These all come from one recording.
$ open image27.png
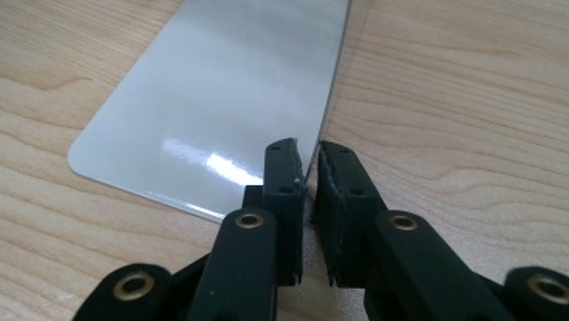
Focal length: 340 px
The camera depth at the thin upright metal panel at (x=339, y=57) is 0.148 meters.
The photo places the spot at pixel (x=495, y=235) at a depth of 0.108 meters.
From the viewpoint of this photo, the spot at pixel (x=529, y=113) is 0.134 meters away.
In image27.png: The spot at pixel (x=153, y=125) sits 0.128 meters from the camera.
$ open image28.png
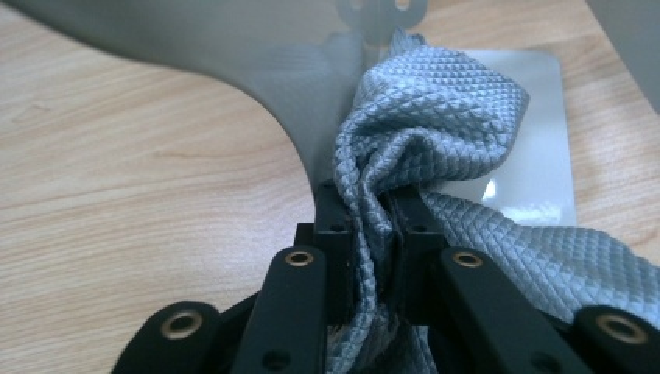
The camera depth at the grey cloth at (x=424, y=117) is 0.093 meters.
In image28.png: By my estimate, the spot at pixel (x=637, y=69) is 0.152 meters from the camera.
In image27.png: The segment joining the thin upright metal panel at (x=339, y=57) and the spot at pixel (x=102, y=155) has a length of 0.104 meters.
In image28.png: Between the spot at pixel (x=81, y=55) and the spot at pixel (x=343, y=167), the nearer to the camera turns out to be the spot at pixel (x=343, y=167).
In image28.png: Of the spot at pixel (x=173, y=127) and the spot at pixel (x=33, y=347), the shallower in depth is the spot at pixel (x=33, y=347).
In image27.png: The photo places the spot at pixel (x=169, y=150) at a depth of 0.122 meters.
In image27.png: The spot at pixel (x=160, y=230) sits 0.107 meters from the camera.
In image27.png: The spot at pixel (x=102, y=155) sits 0.121 meters from the camera.
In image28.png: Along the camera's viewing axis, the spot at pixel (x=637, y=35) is 0.160 meters out.
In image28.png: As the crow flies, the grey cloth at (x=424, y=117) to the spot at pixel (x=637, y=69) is 0.131 meters.
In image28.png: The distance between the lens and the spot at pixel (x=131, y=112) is 0.185 meters.
